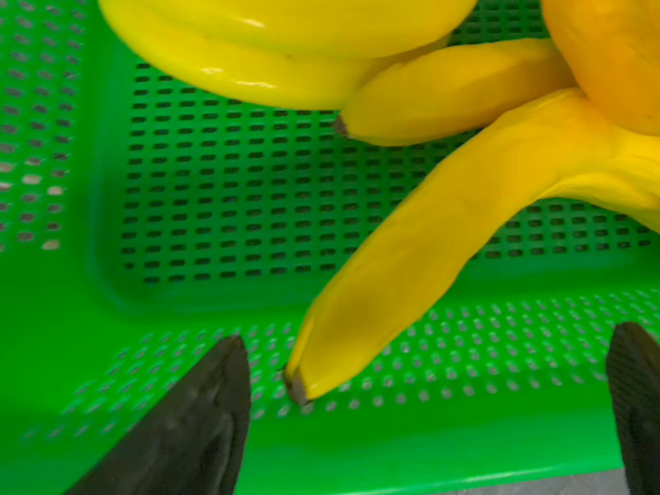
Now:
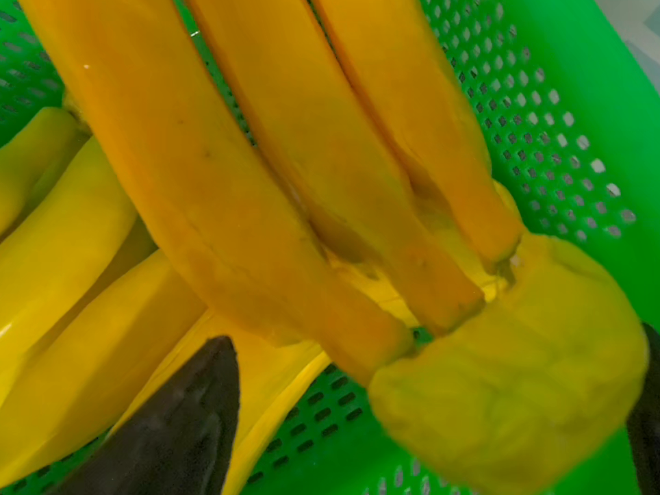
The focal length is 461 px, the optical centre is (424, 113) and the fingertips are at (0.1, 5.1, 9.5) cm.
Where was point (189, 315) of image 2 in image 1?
[511, 95]
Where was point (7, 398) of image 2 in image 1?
[361, 82]
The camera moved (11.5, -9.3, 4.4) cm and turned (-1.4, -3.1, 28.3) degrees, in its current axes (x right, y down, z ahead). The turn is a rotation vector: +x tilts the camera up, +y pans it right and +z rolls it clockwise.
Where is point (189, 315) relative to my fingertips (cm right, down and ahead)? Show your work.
In image 1: (511, 95)
Lens distortion: small
Without the rotation = (511, 95) rotated by (1.4, 3.1, -28.3) degrees = (514, 38)
Shift in x = 514 - 189 = 325 px
Pixels from centre = 514 - 424 = 90 px
Depth = (focal length * move right - pixels from centre * move ahead) / shift = (461 * 11.5 - 90 * 4.4) / 325 = (5301.5 - 396) / 325 = 4905.5 / 325 = 15.1 cm
Right of the camera ≈ -7.7 cm
Down from the camera ≈ 6.2 cm
Offset = (right, down, depth) - fingertips = (-7.7, 6.2, 15.1) - (0.1, 5.1, 9.5) = (-7.8, 1.1, 5.6) cm
Would the fingertips close on that exact spot? no
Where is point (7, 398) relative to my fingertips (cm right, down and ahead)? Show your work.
In image 1: (361, 82)
Lens distortion: small
Without the rotation = (361, 82) rotated by (1.4, 3.1, -28.3) degrees = (375, 99)
Shift in x = 375 - 7 = 368 px
Pixels from centre = 375 - 424 = -49 px
Depth = (focal length * move right - pixels from centre * move ahead) / shift = (461 * 11.5 - (-49) * 4.4) / 368 = (5301.5 - (-215.6)) / 368 = 5517.1 / 368 = 15.0 cm
Right of the camera ≈ -13.6 cm
Down from the camera ≈ 8.7 cm
Offset = (right, down, depth) - fingertips = (-13.6, 8.7, 15.0) - (0.1, 5.1, 9.5) = (-13.7, 3.6, 5.5) cm
Would the fingertips close on that exact spot? no
